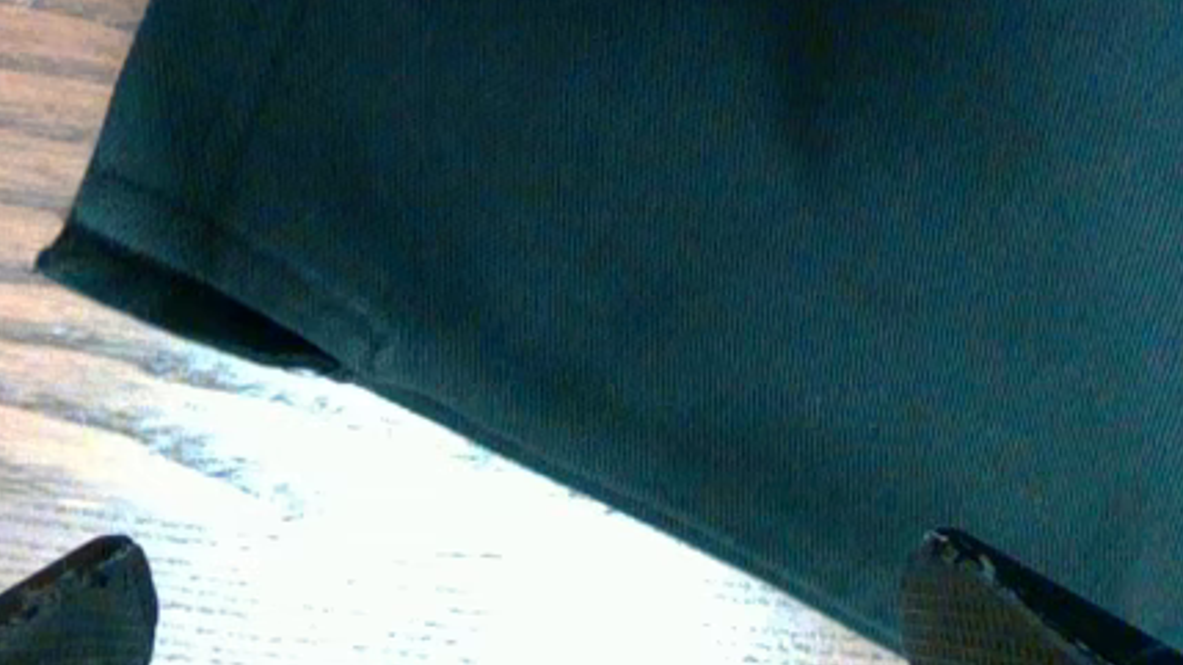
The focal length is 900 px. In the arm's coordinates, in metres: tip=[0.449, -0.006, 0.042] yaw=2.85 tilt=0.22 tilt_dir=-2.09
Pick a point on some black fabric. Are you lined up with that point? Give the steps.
Black fabric: at (773, 122)
Where the gripper would land: (509, 397)
Offset right in the picture ≈ 0.039 m
Offset up in the picture ≈ 0.044 m
Picture right, in the arm's axes = (cos(yaw), sin(yaw)) = (cos(2.85), sin(2.85)) = (-0.958, 0.287)
Picture up, in the arm's axes = (-sin(yaw), cos(yaw)) = (-0.287, -0.958)
Move = offset right · picture right + offset up · picture up = 0.039 · (-0.958, 0.287) + 0.044 · (-0.287, -0.958) = (-0.050, -0.031) m
Goal = tip + move = (0.449, -0.006) + (-0.050, -0.031) = (0.399, -0.037) m
Length of the move = √((-0.050)² + (-0.031)²) = 0.059 m
Lined up (within 0.02 m)? 0.059 ≥ 0.02, so no
